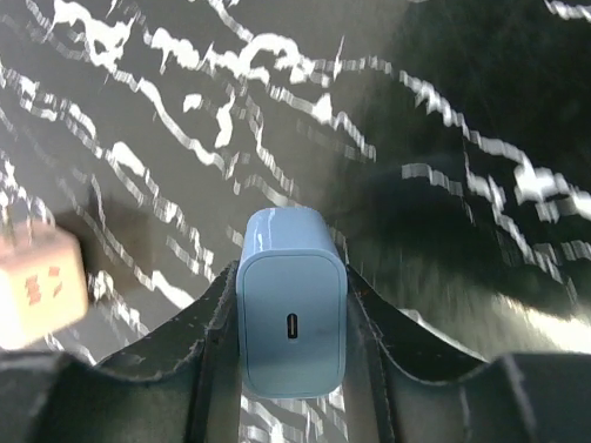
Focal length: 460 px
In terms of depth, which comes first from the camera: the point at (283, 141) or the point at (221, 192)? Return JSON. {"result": "point at (283, 141)"}
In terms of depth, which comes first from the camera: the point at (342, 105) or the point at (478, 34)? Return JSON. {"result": "point at (478, 34)"}
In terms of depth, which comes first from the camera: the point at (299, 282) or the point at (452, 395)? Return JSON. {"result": "point at (452, 395)"}
